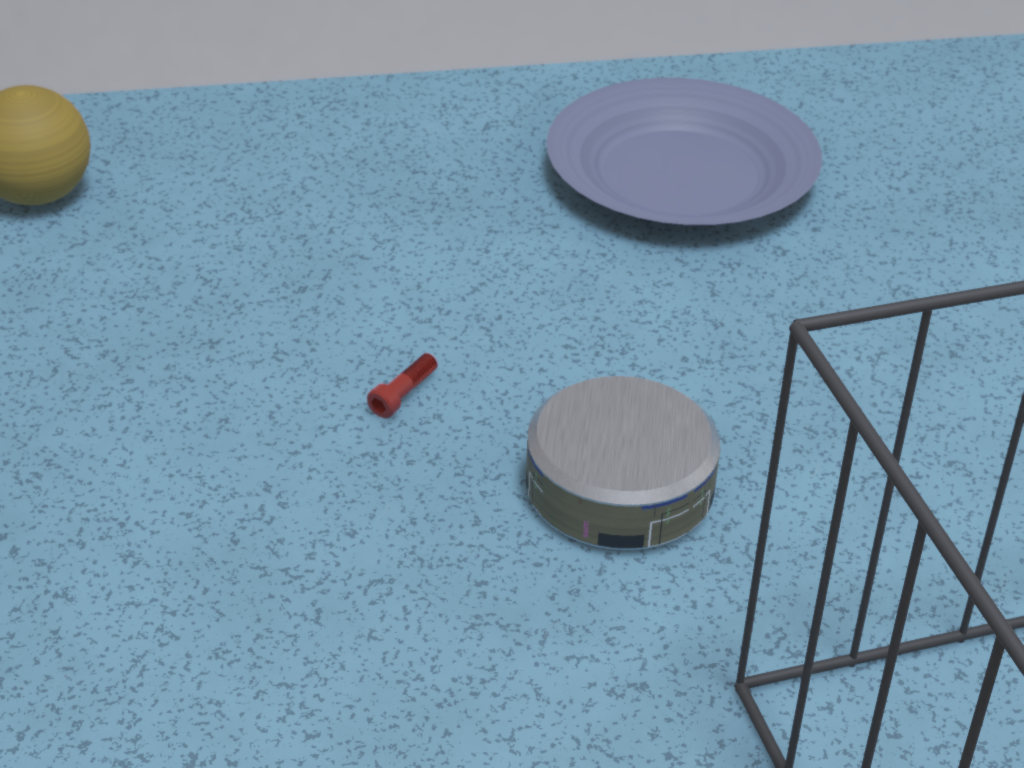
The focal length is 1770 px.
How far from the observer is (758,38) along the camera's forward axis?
2904mm

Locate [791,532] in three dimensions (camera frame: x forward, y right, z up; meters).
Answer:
(0.781, 0.123, -0.066)

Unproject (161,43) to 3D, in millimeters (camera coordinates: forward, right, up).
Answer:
(2848, -564, 548)

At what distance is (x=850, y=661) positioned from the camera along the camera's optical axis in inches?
28.24

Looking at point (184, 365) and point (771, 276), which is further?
point (771, 276)

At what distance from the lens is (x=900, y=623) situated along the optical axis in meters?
0.551

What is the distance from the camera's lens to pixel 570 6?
297.5 cm

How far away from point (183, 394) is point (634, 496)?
0.767ft

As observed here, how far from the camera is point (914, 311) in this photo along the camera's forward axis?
0.602 m

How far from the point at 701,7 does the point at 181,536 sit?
2366mm

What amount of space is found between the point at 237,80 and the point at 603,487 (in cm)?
213.1

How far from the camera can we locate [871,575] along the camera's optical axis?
2.254 ft

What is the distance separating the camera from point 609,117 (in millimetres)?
1026

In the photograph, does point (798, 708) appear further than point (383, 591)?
No

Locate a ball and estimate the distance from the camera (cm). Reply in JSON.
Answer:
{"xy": [40, 145], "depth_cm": 92.3}

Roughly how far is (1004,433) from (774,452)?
251 mm

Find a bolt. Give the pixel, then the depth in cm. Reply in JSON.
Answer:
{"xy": [400, 386], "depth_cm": 83.4}

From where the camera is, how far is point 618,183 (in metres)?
0.987

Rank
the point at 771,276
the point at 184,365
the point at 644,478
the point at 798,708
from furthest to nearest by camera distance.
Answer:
the point at 771,276 > the point at 184,365 > the point at 644,478 > the point at 798,708
